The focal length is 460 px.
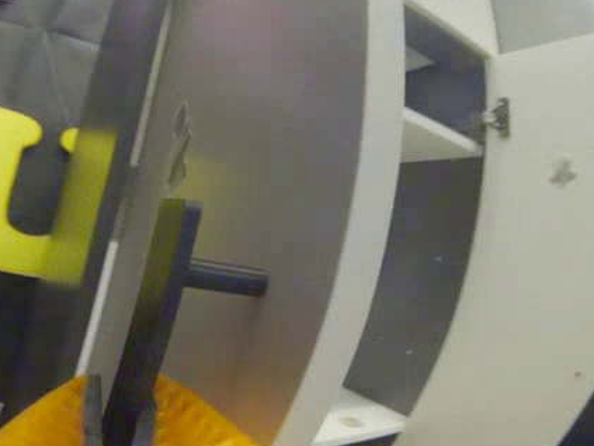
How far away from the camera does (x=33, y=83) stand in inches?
16.94

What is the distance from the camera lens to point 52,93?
1.451ft

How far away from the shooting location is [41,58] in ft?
1.41

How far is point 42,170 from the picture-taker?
1.447 feet

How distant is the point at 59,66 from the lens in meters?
0.44
